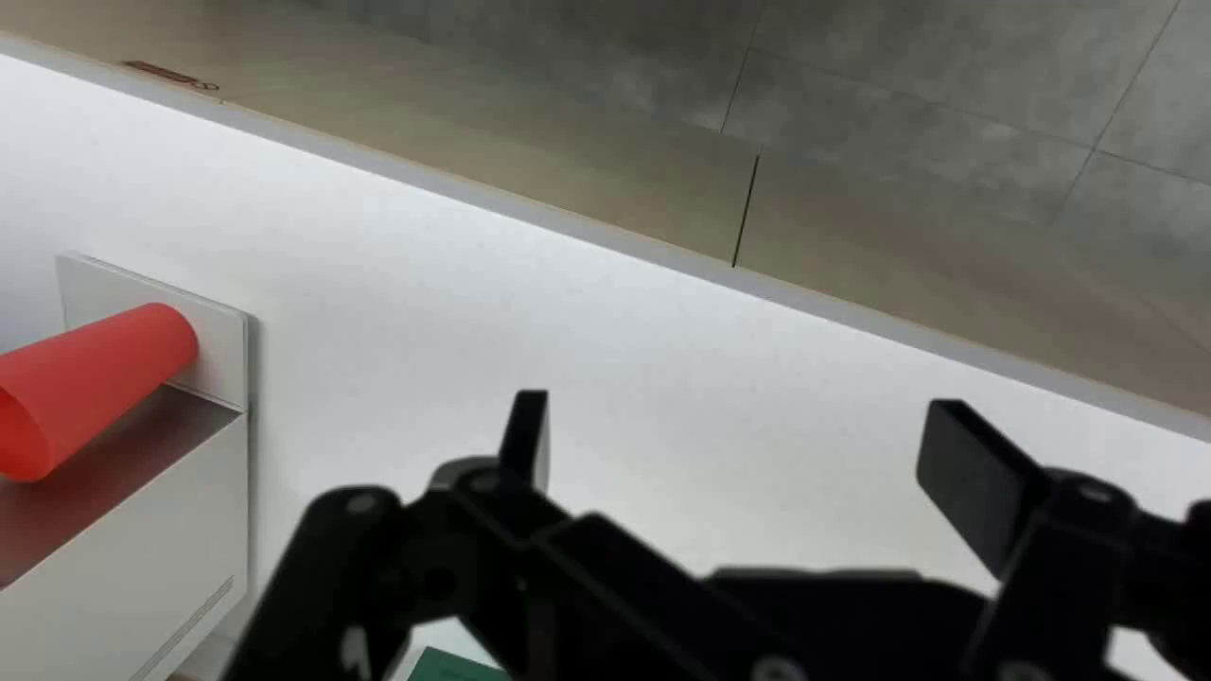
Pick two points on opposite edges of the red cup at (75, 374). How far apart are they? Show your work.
Actual span ~ 7.2 cm
Opposite edges: (48, 339), (112, 422)
Span in the image = sqrt((112 - 48)**2 + (422 - 339)**2) = 105 px
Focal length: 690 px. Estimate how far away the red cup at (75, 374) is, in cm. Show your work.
Distance = focal length * actual span / span in the image = 690 * 7.2 / 105 = 47.3 cm
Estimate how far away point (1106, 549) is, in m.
0.094
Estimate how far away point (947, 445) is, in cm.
15.0
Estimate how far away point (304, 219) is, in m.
0.544
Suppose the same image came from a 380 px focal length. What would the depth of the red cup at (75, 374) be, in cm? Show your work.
Distance = focal length * actual span / span in the image = 380 * 7.2 / 105 = 26.1 cm
